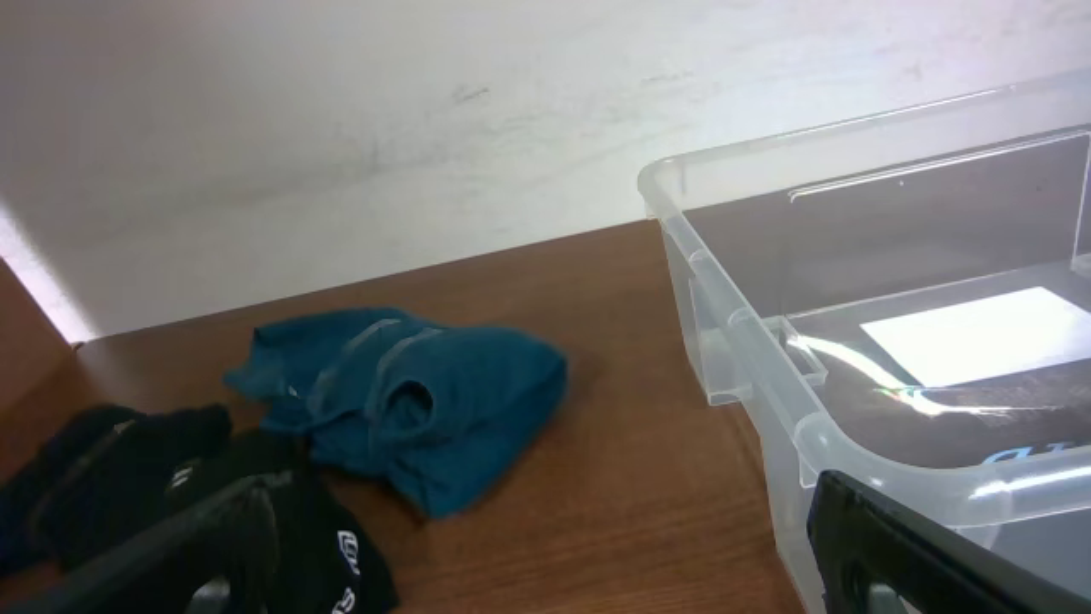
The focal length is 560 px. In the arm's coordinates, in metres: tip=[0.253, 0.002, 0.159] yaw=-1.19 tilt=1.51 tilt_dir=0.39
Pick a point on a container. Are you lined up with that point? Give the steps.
Container: pixel (877, 237)
Spot straight below the gripper: below the picture
Offset right in the picture ≈ 0.211 m
Offset up in the picture ≈ 0.293 m
Picture right, in the arm's axes = (cos(yaw), sin(yaw)) = (cos(-1.19), sin(-1.19)) = (0.372, -0.928)
Picture up, in the arm's axes = (-sin(yaw), cos(yaw)) = (0.928, 0.372)
Move = offset right × picture right + offset up × picture up = 0.211 × (0.372, -0.928) + 0.293 × (0.928, 0.372) = (0.350, -0.087) m
Goal = tip + move = (0.253, 0.002) + (0.350, -0.087) = (0.603, -0.085) m
Length of the move = √(0.350² + (-0.087)²) = 0.361 m
Lined up (within 0.02 m)? 0.361 ≥ 0.02, so no
